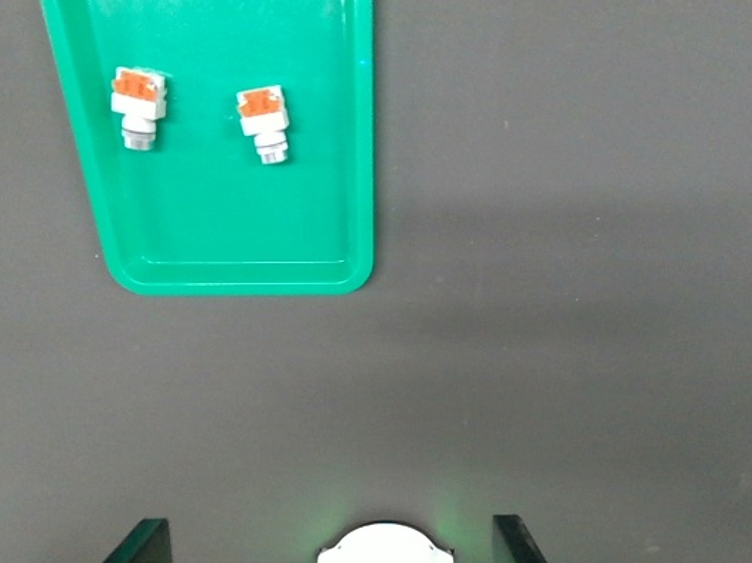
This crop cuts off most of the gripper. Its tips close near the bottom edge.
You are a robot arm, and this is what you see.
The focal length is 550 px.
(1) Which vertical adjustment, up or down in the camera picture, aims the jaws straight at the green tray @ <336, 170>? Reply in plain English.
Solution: Up, in the image.
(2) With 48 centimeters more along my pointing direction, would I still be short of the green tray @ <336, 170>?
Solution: no
